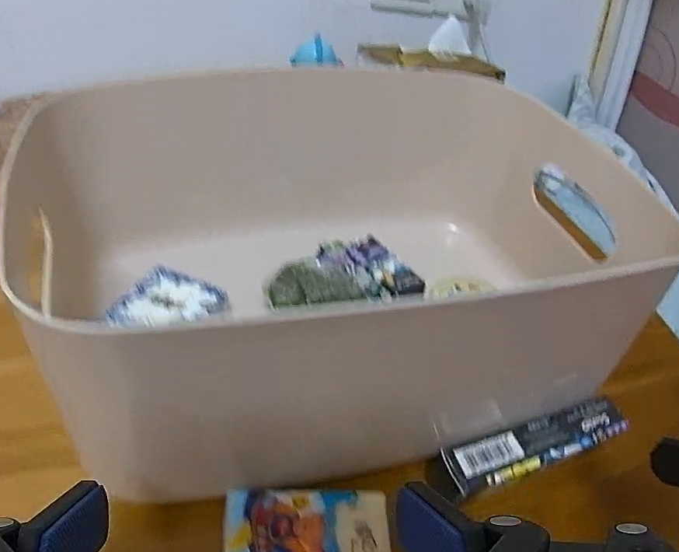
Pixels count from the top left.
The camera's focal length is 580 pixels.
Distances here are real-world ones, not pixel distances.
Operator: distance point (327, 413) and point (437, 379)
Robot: 4.1 centimeters
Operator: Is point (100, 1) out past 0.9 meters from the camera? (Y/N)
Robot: N
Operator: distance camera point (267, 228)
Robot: 37.7 centimeters
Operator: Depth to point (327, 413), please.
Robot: 19.6 centimeters
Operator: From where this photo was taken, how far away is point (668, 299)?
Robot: 57.2 centimeters
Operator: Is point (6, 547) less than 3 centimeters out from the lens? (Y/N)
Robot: N
